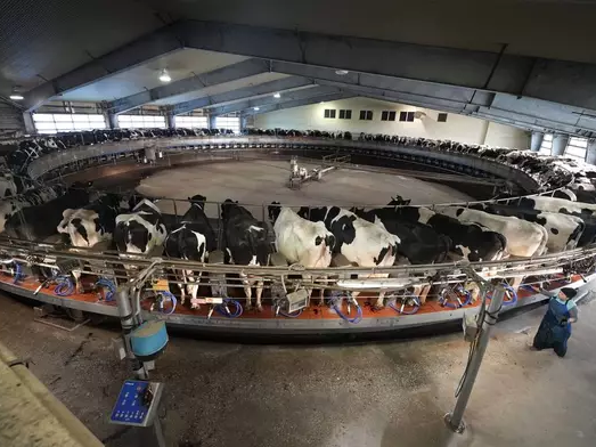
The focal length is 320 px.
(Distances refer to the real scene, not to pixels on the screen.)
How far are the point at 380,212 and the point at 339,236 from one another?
5.43ft

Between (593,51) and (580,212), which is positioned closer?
(593,51)

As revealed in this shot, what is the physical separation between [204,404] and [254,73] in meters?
13.0

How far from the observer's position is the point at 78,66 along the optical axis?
460 inches

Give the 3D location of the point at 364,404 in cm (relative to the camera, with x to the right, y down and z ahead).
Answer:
(87, 237, 423)

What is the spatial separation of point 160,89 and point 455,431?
19370 millimetres

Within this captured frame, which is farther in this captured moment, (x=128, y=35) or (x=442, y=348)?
(x=128, y=35)

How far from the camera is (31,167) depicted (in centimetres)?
1062

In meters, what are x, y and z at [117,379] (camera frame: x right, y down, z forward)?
(-2.50, 2.16, 4.45)

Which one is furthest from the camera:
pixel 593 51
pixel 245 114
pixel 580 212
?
pixel 245 114

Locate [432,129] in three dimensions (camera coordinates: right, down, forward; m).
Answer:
(10.21, -7.15, 24.51)

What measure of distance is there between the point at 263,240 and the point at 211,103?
63.8ft

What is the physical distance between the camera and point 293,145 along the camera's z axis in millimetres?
22404

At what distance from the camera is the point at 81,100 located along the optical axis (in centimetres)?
2003

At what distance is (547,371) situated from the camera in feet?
15.9

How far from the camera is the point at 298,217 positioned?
591 centimetres

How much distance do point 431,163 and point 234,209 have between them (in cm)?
1514

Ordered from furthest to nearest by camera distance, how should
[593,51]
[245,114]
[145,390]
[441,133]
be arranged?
[245,114] → [441,133] → [593,51] → [145,390]

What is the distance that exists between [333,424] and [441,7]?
606 cm

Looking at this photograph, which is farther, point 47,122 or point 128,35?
point 47,122

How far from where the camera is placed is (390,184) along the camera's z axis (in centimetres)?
1430

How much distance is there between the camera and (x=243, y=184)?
13.2 m

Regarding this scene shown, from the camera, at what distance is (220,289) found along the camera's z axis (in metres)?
5.05
